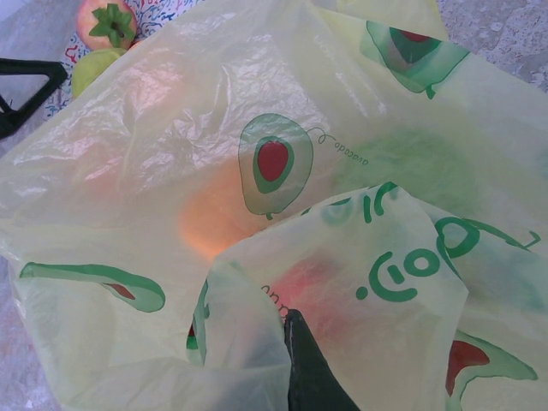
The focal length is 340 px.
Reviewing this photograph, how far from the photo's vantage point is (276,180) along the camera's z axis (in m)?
0.207

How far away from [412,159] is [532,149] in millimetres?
56

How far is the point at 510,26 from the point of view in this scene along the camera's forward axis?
195 millimetres

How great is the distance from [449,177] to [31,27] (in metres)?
0.594

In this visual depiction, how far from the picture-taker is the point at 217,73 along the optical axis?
196 millimetres

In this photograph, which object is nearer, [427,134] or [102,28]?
[427,134]

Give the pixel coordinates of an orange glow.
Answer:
[214,222]

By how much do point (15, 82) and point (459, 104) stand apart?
574 millimetres

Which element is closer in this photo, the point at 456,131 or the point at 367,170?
the point at 456,131

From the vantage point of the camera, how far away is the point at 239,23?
0.190m

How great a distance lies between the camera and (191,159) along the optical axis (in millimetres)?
207

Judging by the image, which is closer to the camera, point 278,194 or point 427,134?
point 427,134

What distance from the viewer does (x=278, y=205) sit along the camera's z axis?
0.211m

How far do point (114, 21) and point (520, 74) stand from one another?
0.333 metres

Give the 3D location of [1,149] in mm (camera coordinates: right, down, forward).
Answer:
(-375, -77, 450)

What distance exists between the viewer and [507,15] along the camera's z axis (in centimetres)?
19.7

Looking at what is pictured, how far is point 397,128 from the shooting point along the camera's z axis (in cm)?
18.8

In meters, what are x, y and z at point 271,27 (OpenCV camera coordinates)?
(-0.003, -0.102, 0.191)
